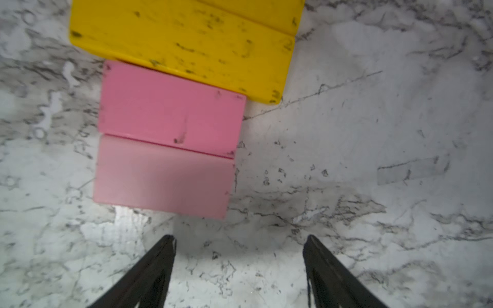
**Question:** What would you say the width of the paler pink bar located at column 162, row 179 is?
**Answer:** The real-world width of the paler pink bar located at column 162, row 179 is close to 1.1 inches.

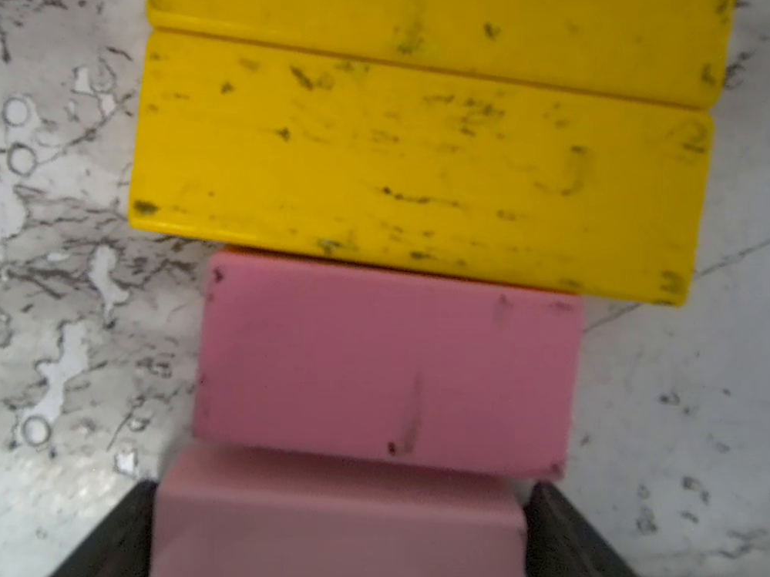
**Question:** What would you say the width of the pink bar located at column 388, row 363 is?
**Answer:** The real-world width of the pink bar located at column 388, row 363 is close to 1.1 inches.

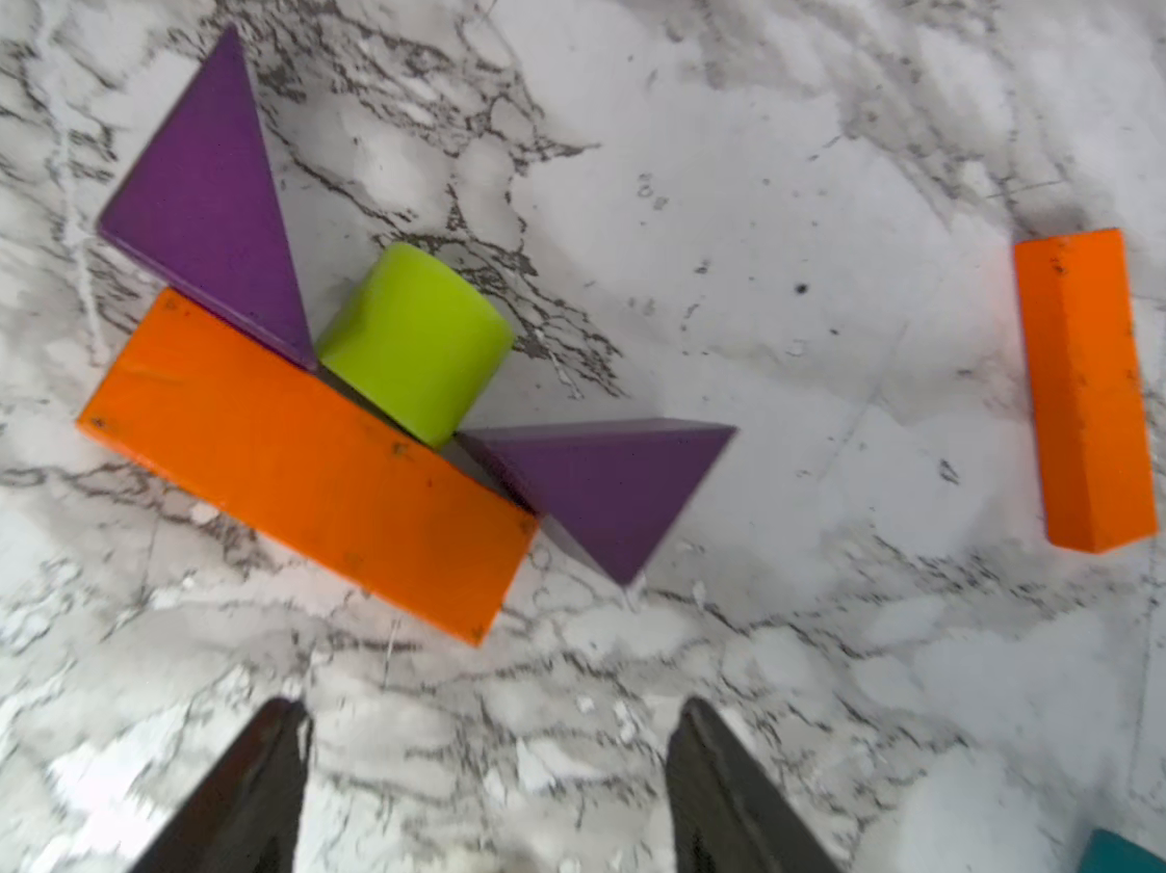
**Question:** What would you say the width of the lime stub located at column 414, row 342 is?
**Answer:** The real-world width of the lime stub located at column 414, row 342 is close to 1.3 inches.

